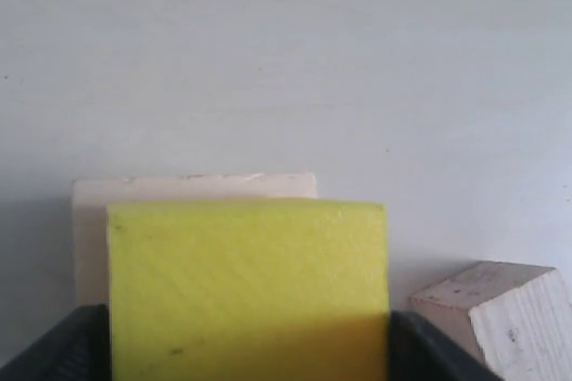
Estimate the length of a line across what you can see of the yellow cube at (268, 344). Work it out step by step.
Physical span ≈ 5.3 cm
Opposite edges: (113, 348), (385, 342)
Span in the image = √((385 - 113)² + (348 - 342)²) = 272 px
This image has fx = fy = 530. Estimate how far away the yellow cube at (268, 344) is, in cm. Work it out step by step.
Distance = focal length · physical span / span in the image = 530 · 5.3 / 272 = 10.3 cm
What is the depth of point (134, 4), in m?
0.25
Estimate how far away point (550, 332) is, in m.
0.23
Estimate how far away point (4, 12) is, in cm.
23.8
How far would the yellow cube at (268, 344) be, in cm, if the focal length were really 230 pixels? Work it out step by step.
Distance = focal length · physical span / span in the image = 230 · 5.3 / 272 = 4.5 cm
